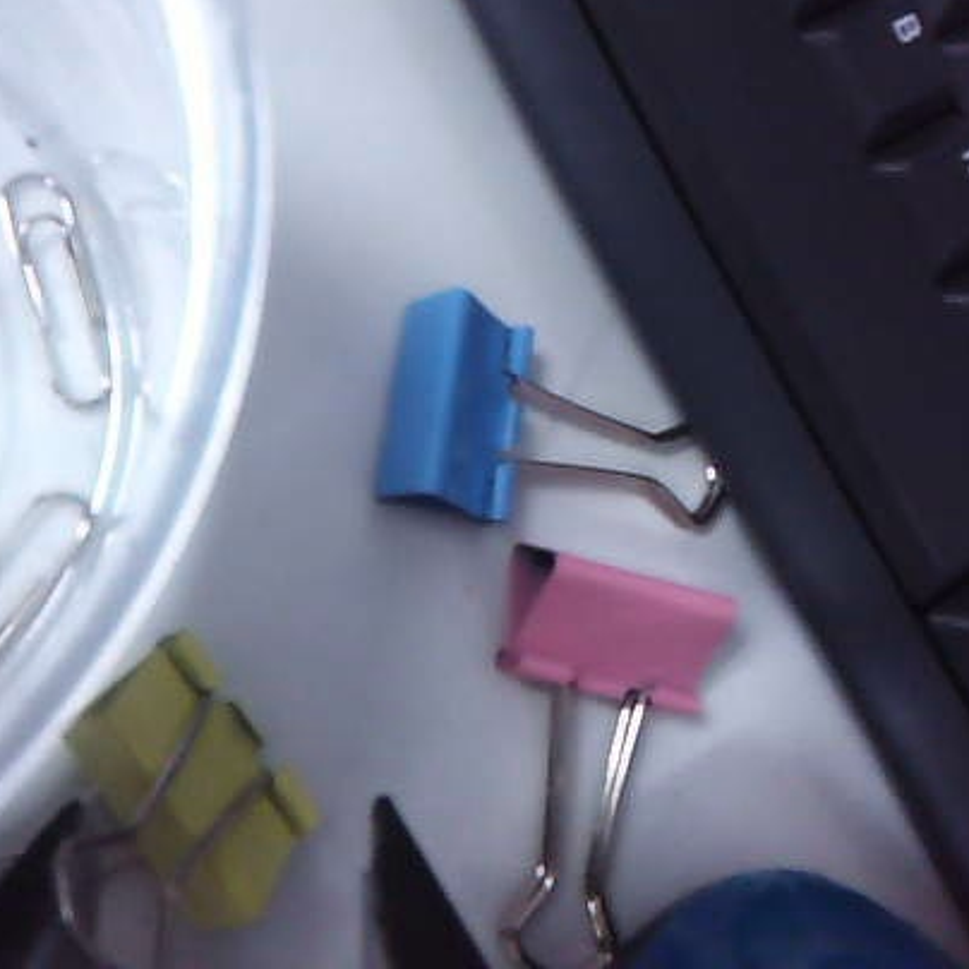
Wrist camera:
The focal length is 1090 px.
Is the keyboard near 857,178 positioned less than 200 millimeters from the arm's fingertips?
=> yes
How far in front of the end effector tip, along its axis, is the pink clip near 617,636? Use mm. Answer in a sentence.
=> Along where the gripper points, the separation between its tips and the pink clip near 617,636 is 36 millimeters.
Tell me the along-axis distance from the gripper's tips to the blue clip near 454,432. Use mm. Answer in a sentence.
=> Projected onto the approach axis, the distance from the fingertips to the blue clip near 454,432 comes to 45 millimeters.
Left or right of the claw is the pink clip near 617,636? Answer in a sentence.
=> To bring the tool in line with the pink clip near 617,636, nudge it right.
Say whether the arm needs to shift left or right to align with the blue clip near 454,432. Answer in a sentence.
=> To bring the tool in line with the blue clip near 454,432, nudge it right.
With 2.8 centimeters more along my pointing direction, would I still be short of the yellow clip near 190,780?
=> no
